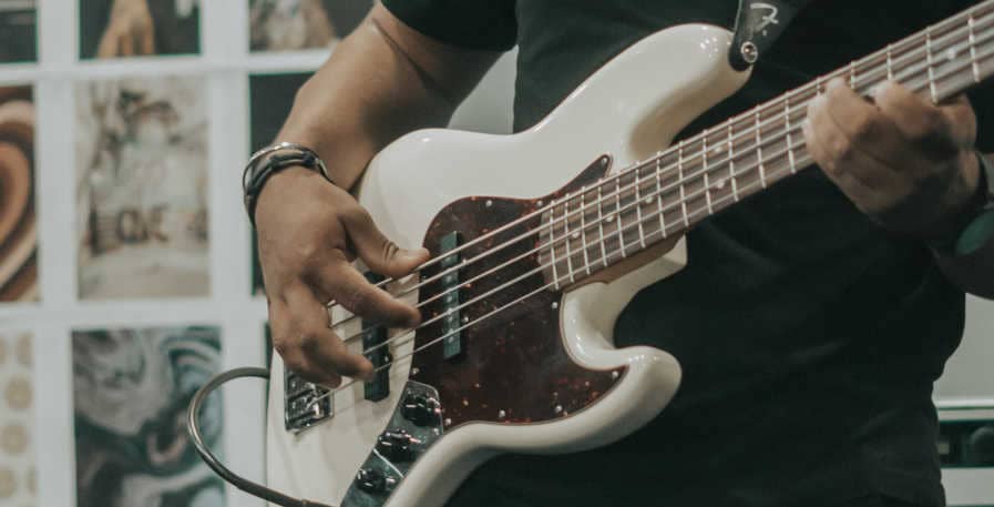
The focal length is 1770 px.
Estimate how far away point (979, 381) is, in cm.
188.1
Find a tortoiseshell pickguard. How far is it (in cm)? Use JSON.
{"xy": [509, 336], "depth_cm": 145.9}
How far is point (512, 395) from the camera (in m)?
1.44
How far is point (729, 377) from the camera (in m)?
1.38
